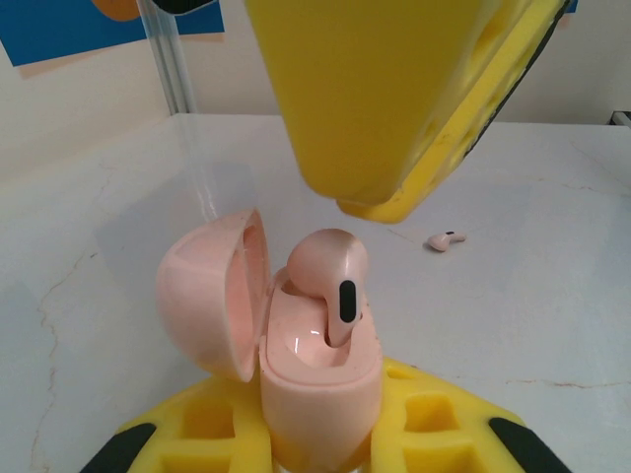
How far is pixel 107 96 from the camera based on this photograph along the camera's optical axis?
63.0cm

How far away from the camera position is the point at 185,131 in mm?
628

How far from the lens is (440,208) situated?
0.355 metres

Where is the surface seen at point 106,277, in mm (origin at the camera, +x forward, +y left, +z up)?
(310, 168, -35)

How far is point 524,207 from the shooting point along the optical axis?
34.4 centimetres

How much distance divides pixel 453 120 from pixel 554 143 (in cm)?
46.4

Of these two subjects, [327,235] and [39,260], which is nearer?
[327,235]

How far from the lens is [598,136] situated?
0.465m

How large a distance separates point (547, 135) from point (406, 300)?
0.361 m

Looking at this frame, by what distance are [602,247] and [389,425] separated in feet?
0.998

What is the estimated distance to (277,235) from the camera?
0.342 metres

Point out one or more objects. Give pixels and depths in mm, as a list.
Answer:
- charging case [320,394]: 56 mm
- desk [552,325]: 231 mm

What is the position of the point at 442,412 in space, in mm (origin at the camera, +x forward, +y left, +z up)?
(67, -22, -31)

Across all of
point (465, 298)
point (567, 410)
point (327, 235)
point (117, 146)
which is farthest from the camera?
point (117, 146)

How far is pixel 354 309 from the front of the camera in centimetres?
7.0

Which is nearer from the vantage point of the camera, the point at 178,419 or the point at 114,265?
the point at 178,419

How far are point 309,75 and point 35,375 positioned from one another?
0.269 metres

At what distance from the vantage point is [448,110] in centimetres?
5.7
